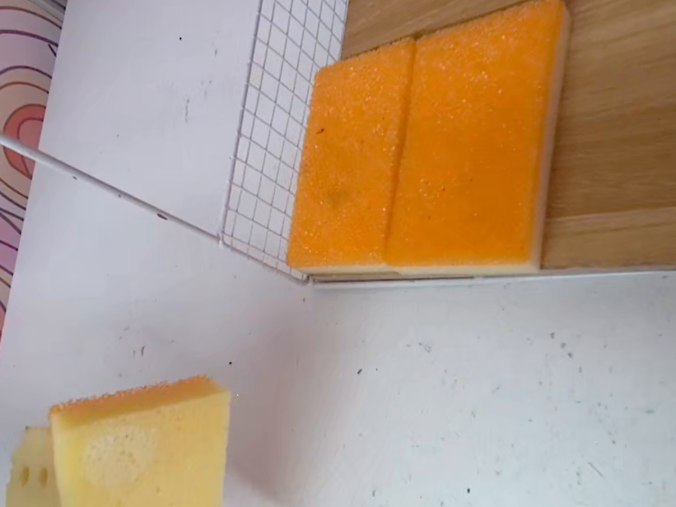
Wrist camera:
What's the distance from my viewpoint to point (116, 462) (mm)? 199
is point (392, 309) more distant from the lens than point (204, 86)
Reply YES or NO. NO
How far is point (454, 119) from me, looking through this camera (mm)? 286
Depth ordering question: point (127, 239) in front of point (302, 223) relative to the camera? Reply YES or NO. NO
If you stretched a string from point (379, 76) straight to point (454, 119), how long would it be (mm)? 59
